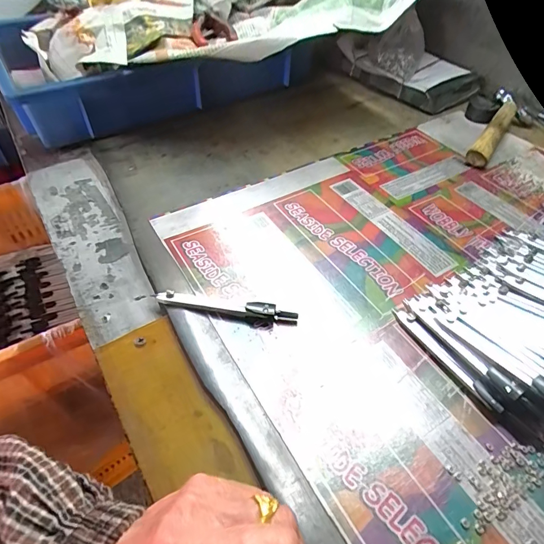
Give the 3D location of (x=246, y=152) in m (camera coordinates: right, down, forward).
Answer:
(-0.031, -0.146, 0.466)

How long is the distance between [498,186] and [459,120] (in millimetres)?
147

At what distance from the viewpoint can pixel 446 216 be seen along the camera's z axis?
387 mm

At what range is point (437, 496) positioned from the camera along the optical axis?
220 millimetres

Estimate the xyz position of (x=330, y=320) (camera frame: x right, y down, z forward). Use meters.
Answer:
(0.046, 0.038, 0.301)

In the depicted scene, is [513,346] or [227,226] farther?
[227,226]

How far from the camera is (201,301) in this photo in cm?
30.9

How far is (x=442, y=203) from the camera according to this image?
1.320 ft

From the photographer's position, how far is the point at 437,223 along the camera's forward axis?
1.249 ft

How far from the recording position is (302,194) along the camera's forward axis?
0.41m

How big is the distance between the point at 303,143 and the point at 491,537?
0.41 meters

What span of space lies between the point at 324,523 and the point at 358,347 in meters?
0.12

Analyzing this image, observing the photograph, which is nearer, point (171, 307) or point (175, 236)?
point (171, 307)

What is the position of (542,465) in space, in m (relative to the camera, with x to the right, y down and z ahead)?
(0.165, 0.118, 0.233)

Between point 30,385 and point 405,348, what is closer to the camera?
point 405,348

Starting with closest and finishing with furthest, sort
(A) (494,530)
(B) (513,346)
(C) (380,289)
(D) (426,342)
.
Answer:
(A) (494,530), (B) (513,346), (D) (426,342), (C) (380,289)

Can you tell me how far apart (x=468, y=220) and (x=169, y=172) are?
0.33 m

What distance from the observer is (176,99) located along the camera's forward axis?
1.652ft

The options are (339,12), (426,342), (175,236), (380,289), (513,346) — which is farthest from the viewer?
(339,12)

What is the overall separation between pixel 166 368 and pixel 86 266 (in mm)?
138

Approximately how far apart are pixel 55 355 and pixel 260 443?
330 millimetres

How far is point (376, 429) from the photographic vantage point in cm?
24.5

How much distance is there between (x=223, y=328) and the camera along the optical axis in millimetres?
296
